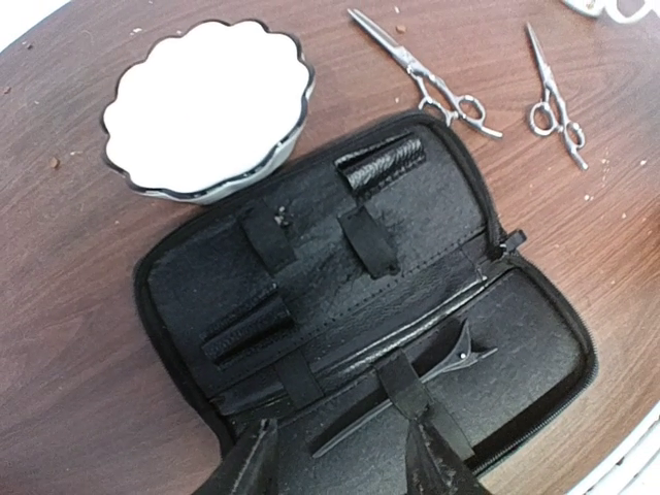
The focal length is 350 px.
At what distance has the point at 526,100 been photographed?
0.790ft

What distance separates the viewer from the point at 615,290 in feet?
0.68

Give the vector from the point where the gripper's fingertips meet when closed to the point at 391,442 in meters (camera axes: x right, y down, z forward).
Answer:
(0.028, 0.049, 0.078)

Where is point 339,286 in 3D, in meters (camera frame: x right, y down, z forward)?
(0.001, 0.016, 0.194)

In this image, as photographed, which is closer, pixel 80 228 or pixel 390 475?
pixel 390 475

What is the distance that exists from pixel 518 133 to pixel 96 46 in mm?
406

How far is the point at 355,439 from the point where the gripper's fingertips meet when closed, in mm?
91

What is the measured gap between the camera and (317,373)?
18.6cm

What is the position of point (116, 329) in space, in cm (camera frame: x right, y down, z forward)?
(-14.8, 4.8, 19.5)

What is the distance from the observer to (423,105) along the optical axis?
0.23 m

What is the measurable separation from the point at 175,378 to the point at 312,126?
185 mm

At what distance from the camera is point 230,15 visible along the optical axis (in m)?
0.26

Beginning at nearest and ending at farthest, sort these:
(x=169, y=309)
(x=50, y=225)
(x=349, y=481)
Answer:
(x=349, y=481) → (x=169, y=309) → (x=50, y=225)

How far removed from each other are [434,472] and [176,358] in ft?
0.53

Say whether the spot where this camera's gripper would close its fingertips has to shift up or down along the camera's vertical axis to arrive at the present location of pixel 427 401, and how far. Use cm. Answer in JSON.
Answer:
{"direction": "down", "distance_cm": 2.5}

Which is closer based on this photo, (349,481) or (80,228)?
(349,481)

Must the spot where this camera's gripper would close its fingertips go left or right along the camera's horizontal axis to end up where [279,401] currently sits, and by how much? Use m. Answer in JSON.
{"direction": "left", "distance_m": 0.034}

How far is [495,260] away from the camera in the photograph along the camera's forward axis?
20.0 cm

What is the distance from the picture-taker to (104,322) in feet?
0.64

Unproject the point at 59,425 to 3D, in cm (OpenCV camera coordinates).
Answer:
(-20.5, 12.3, 17.8)

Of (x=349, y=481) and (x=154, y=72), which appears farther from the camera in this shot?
(x=154, y=72)

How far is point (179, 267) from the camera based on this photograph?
0.19m

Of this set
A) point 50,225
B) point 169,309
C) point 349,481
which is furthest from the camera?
point 50,225

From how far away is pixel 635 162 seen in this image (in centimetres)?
23.4

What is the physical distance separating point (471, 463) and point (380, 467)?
51mm

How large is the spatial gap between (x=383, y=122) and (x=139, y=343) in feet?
0.69

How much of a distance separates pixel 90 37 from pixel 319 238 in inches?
13.62
